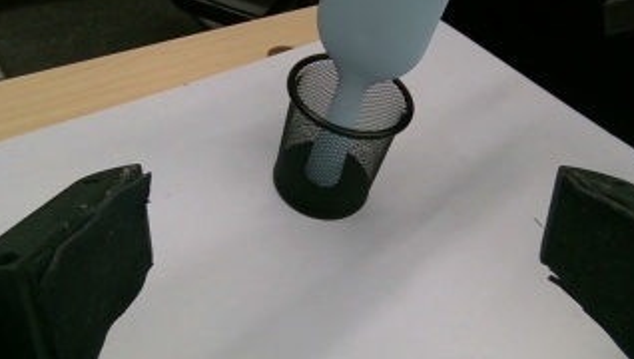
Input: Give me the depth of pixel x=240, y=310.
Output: 28.4cm
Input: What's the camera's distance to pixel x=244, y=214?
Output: 33.5cm
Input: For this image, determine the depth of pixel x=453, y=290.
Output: 32.9cm
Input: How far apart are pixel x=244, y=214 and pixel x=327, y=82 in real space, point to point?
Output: 12.0cm
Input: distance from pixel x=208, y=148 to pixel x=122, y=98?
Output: 11.7cm
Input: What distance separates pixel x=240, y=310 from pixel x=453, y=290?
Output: 16.1cm
